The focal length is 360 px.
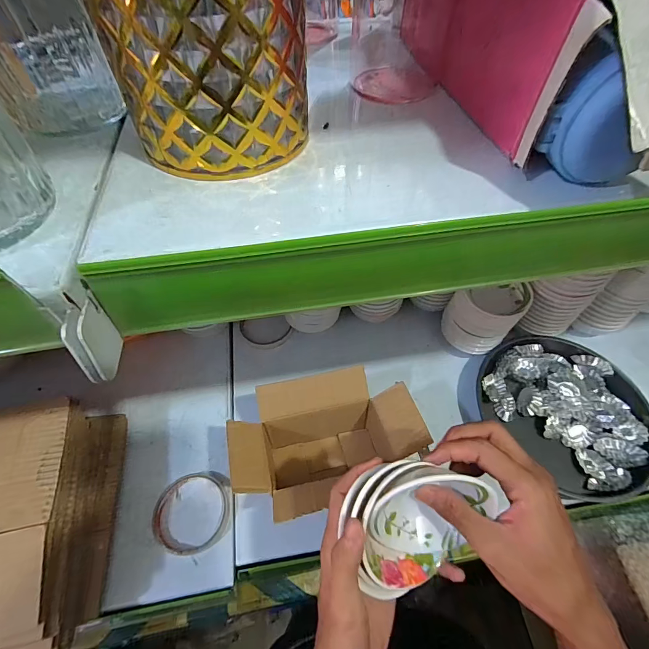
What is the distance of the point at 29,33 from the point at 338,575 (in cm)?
39.2

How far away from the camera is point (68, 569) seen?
34.0cm

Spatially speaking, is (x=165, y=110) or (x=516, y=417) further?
(x=516, y=417)

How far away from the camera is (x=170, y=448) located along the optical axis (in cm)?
46.5

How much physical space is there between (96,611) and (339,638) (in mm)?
291

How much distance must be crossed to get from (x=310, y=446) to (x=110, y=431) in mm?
254

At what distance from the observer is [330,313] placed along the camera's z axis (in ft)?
1.831

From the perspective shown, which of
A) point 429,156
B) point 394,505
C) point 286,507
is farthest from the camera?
point 286,507

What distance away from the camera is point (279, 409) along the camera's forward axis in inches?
15.74

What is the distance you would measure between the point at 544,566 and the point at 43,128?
0.436 meters

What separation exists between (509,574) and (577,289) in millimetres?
367

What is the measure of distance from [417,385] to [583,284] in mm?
244

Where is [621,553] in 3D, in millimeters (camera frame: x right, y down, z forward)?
(317, 244, 383)

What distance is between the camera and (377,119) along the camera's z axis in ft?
0.783

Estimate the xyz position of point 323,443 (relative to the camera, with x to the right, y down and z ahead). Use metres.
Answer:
(-0.001, 0.153, 0.464)

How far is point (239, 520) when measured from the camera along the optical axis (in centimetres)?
41.8

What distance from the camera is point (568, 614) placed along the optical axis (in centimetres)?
21.8

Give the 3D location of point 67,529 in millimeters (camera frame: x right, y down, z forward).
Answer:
(-251, 200, 350)

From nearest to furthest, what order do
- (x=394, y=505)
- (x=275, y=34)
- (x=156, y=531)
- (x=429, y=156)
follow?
(x=275, y=34) < (x=429, y=156) < (x=394, y=505) < (x=156, y=531)

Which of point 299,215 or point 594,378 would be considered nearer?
point 299,215

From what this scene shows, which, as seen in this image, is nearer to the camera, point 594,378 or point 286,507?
point 286,507

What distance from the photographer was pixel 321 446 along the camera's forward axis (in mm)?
462

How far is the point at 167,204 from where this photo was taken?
0.182 meters
